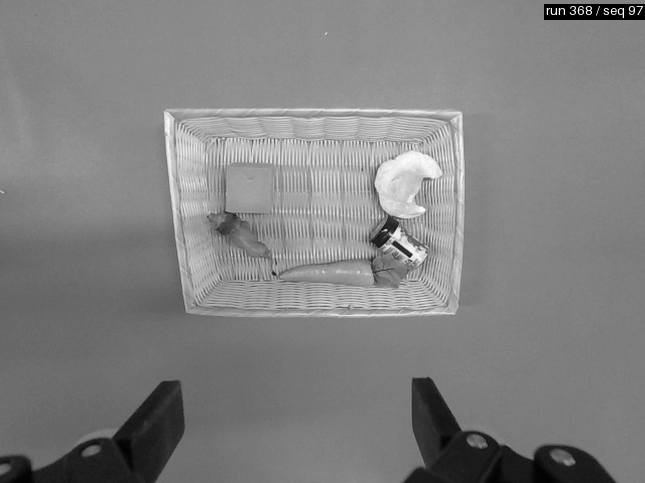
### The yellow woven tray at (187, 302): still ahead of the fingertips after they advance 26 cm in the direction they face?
yep

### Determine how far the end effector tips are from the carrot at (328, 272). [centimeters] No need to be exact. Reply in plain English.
That's about 42 cm.

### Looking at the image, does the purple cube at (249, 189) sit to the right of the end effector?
nope

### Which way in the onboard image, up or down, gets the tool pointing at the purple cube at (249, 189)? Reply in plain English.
Up, in its own frame.

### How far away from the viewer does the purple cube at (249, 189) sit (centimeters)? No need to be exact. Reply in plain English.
It's about 52 cm away.

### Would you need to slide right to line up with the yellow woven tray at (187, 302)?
nope

